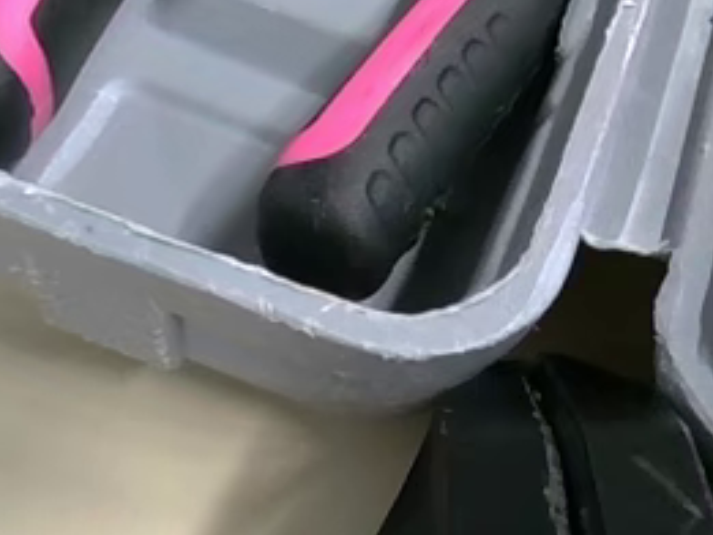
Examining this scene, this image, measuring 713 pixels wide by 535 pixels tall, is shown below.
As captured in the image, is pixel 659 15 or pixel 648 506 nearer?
pixel 648 506

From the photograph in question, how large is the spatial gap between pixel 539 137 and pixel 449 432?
28 millimetres

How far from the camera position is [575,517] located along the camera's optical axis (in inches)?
2.57

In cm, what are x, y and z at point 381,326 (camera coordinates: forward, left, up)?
(7.4, -0.2, -0.4)

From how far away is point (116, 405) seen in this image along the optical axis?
10.2 cm

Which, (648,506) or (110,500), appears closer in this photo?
(648,506)

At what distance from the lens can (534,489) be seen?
0.219 feet

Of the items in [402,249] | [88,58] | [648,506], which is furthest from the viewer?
[88,58]

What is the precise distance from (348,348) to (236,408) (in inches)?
1.24

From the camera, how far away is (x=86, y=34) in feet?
0.326

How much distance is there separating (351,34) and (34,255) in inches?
1.55

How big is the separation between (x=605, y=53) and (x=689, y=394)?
0.029 meters

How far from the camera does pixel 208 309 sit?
2.95 inches

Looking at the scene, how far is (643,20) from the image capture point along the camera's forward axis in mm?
89

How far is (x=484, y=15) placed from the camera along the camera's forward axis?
9.3 cm

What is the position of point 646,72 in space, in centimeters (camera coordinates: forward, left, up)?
(8.6, -2.3, 1.6)

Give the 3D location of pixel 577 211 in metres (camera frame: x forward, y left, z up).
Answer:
(0.078, -0.016, 0.004)

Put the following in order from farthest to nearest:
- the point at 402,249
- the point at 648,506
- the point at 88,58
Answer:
1. the point at 88,58
2. the point at 402,249
3. the point at 648,506

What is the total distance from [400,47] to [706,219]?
1.14 inches

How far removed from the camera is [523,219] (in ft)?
0.265

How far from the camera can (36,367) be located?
10.4 cm

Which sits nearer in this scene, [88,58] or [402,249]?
[402,249]
